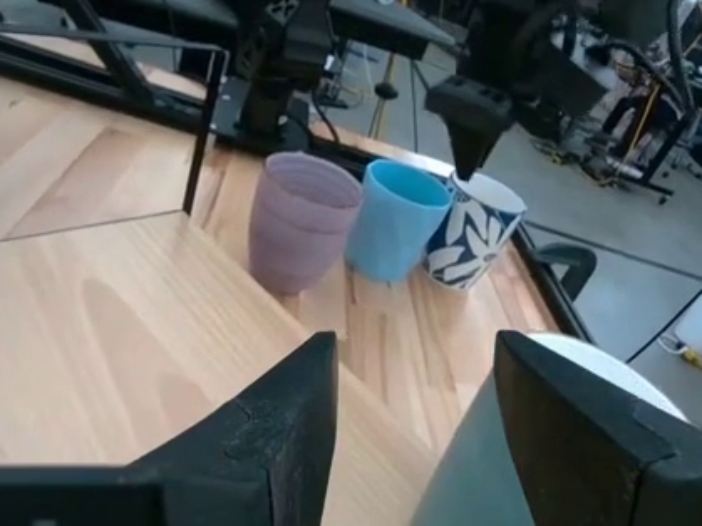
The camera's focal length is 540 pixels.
Between the spot at pixel column 429, row 166 and the spot at pixel column 302, row 307, the one closer to the camera is the spot at pixel column 302, row 307.
Between the spot at pixel column 123, row 434 and the spot at pixel column 448, row 200, the one closer to the camera is the spot at pixel column 123, row 434.
Between the spot at pixel column 272, row 29 and the spot at pixel column 56, row 347, the one closer to the camera is the spot at pixel column 56, row 347.
The distance from the camera to the spot at pixel column 610, row 183 comes out to 4.417 meters.
The 3D distance between the spot at pixel column 302, row 307 and the spot at pixel column 123, row 434 comes to 0.212 meters.
The direct distance between the spot at pixel column 56, row 347 and the spot at pixel column 272, row 29 works out to 0.420 meters.
Between the spot at pixel column 610, row 183 and the spot at pixel column 429, row 166, the distance is 4.159 meters.
